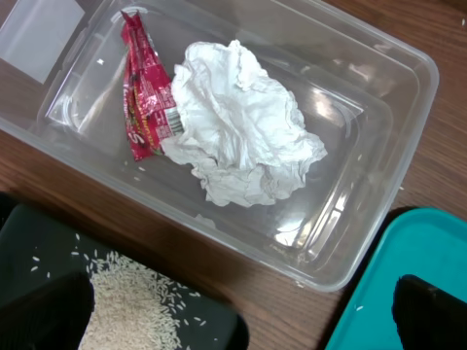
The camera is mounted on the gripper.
**The red wrapper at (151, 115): nearer than 35 cm to the end effector's fingertips? (Y/N)**
Y

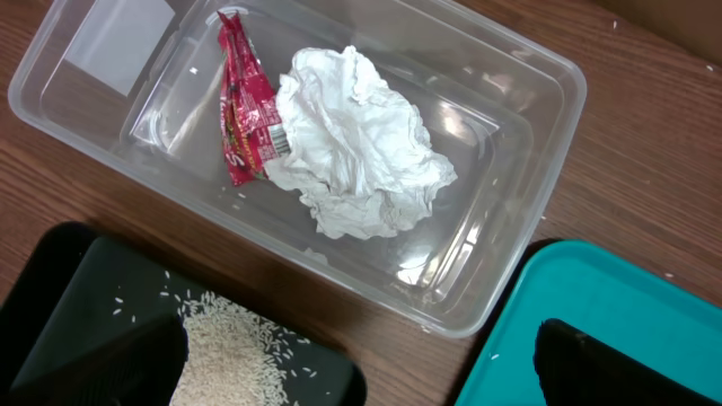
**The red wrapper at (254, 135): nearer than 10 cm to the end effector's fingertips? (Y/N)**
N

